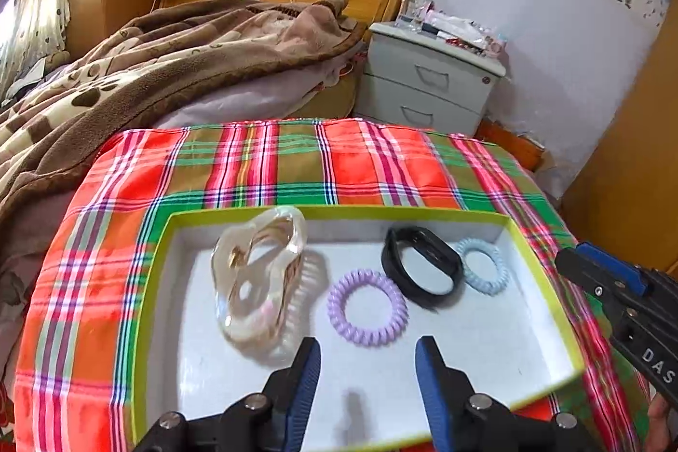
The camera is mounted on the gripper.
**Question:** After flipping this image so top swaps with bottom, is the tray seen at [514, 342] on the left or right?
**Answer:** Right

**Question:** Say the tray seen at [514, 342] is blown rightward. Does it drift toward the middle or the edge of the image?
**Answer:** The edge

